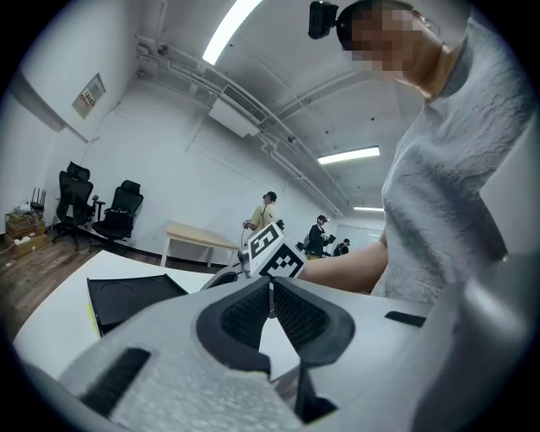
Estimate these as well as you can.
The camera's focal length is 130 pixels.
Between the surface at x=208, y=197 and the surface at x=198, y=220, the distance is 0.46 m.
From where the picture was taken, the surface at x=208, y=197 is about 2.22 m away.
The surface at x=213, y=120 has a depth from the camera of 2.04 m.
